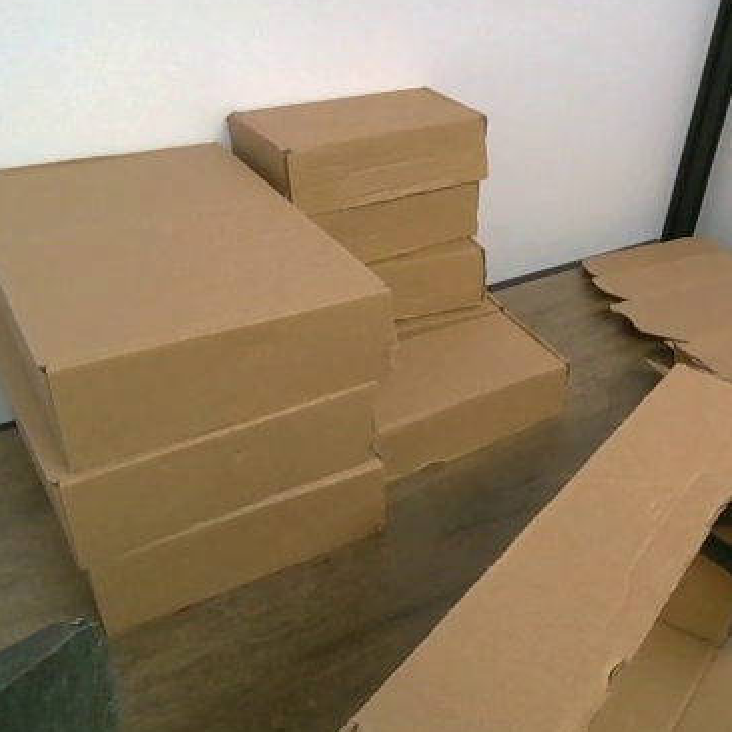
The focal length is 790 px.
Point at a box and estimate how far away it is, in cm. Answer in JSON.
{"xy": [177, 307], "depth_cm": 40.3}
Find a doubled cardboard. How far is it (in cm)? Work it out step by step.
Position in the image: (442, 277)
Opposite edges: (424, 249), (439, 311)
Span in the image = sqrt((439 - 424)**2 + (311 - 249)**2) = 64 px
Real span ~ 5.6 cm
Distance from the camera = focal length * real span / span in the image = 790 * 5.6 / 64 = 69.1 cm
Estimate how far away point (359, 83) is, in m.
0.66
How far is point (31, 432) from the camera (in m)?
0.41
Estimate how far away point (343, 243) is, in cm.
60.8
